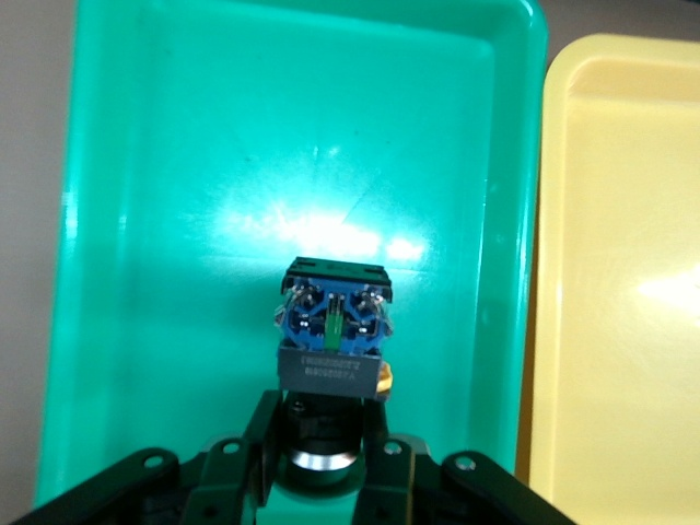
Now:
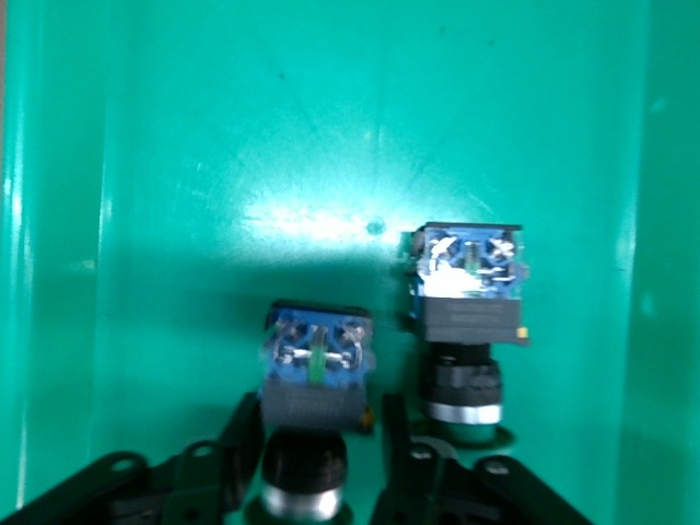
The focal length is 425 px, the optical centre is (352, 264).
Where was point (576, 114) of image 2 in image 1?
[443, 191]
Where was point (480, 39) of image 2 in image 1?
[381, 140]
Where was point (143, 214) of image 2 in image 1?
[149, 249]
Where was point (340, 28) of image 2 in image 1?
[288, 129]
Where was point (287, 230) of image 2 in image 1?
[248, 262]
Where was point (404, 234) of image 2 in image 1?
hidden
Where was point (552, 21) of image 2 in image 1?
[429, 129]
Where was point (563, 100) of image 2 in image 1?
[435, 181]
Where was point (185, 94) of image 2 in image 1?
[181, 169]
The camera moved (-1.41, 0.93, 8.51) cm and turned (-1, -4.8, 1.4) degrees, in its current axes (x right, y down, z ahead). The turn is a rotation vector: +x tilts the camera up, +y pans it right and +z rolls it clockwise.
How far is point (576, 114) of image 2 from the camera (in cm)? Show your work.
In image 1: (443, 191)
Lens distortion: small
Corrected for the turn = (443, 191) rotated by (1, 4.8, -1.4) degrees = (479, 179)
Shift in x = 479 − 576 = -97 px
Pixels from centre = 479 − 352 = 127 px
Depth = (focal length × move right − pixels from centre × move ahead) / shift = (425 × (-1.41) − 127 × 8.51) / (-97) = (-599.25 − 1080.77) / (-97) = -1680.02 / (-97) = 17.3 cm
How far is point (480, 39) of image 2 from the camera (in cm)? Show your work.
In image 1: (381, 140)
Lens distortion: small
Corrected for the turn = (381, 140) rotated by (1, 4.8, -1.4) degrees = (414, 130)
Shift in y = 130 − 39 = 91 px
Pixels from centre = 130 − 264 = -134 px
Depth = (focal length × move down − pixels from centre × move ahead) / shift = (425 × 0.93 − (-134) × 8.51) / 91 = (395.25 − (-1140.34)) / 91 = 1535.59 / 91 = 16.9 cm
